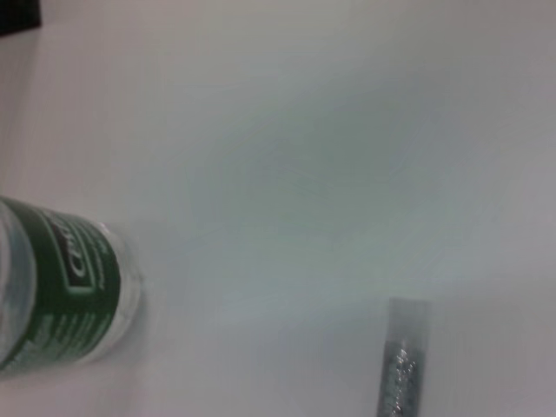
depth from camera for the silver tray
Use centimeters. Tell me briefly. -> This image doesn't seem to have a silver tray in it.
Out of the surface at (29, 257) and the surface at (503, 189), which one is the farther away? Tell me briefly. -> Looks like the surface at (503, 189).
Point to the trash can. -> I can't find the trash can in this picture.
